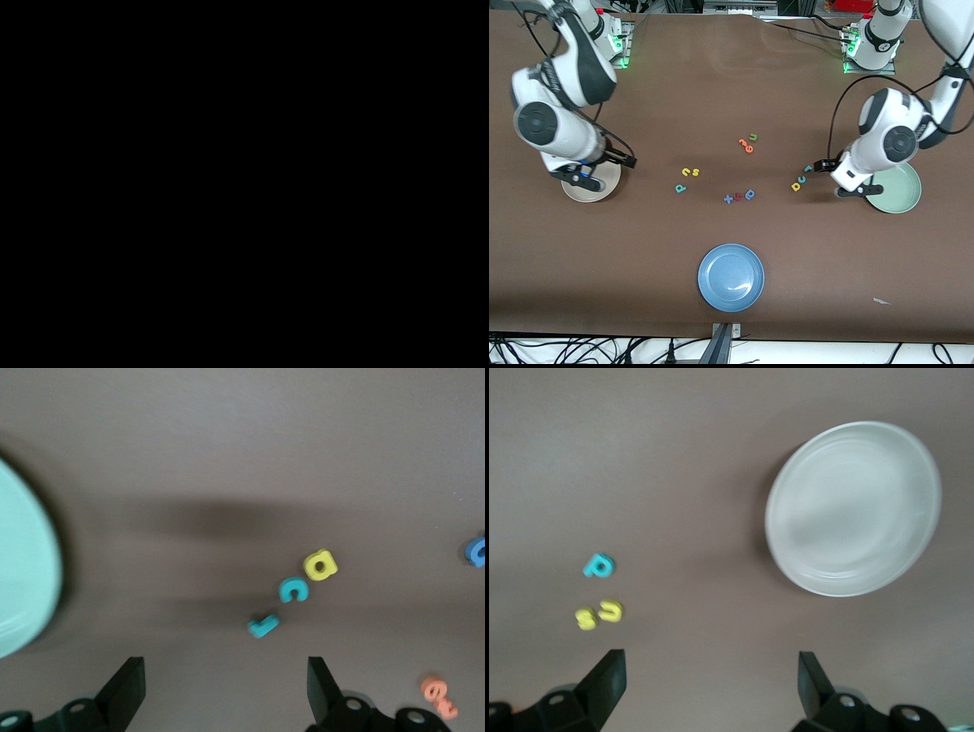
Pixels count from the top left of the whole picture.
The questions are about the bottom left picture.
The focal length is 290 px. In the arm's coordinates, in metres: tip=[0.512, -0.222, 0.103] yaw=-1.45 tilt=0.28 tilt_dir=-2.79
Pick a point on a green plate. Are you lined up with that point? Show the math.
Green plate: at (23, 573)
Spot straight below the gripper: (225, 581)
Offset right in the image ≈ -0.168 m
Offset up in the image ≈ 0.018 m
Image right, in the arm's axes = (cos(yaw), sin(yaw)) = (cos(-1.45), sin(-1.45)) = (0.121, -0.993)
Image up, in the arm's axes = (-sin(yaw), cos(yaw)) = (0.993, 0.121)
Move = offset right × image right + offset up × image up = -0.168 × (0.121, -0.993) + 0.018 × (0.993, 0.121) = (-0.002, 0.169) m
New position = tip + move = (0.512, -0.222) + (-0.002, 0.169) = (0.510, -0.053) m
Distance to move = √((-0.002)² + 0.169²) = 0.169 m
Lined up (within 0.02 m)? 0.169 ≥ 0.02, so no
